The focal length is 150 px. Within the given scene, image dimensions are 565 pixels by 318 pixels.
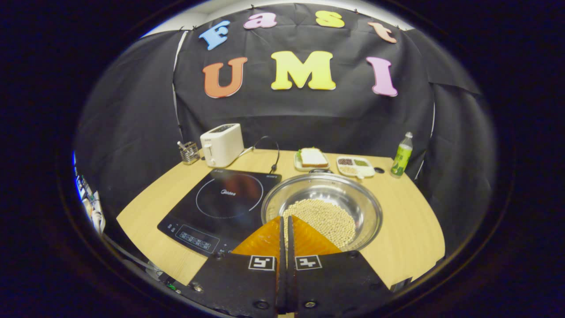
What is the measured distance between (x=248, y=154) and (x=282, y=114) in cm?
32.7

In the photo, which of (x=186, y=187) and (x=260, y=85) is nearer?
(x=186, y=187)

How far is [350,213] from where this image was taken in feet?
1.064

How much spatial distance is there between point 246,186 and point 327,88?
716 millimetres

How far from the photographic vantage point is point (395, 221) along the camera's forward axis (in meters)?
0.281

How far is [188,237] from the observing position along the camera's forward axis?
21.1 centimetres

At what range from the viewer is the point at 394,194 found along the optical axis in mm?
381

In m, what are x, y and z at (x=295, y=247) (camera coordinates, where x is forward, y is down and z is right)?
(0.088, 0.071, 0.009)

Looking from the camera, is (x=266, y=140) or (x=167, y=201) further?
(x=266, y=140)

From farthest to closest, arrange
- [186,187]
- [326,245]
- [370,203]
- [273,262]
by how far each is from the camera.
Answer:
1. [186,187]
2. [370,203]
3. [326,245]
4. [273,262]

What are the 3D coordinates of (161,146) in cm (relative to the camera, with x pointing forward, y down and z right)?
(71.5, -12.4, -84.8)

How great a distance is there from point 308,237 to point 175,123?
0.990 metres

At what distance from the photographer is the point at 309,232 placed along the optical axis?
109 millimetres

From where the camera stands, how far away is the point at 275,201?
337 mm

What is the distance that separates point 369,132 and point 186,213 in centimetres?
96.2

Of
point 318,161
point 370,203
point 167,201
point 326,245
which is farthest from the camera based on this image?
point 318,161

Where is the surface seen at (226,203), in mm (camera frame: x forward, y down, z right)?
(328, 119, -145)

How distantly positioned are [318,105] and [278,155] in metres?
0.395

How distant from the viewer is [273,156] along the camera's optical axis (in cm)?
71.2

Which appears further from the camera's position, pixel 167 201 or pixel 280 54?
pixel 280 54

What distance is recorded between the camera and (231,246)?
215 millimetres

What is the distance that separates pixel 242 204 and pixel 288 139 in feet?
1.977

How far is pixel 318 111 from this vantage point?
0.748 meters
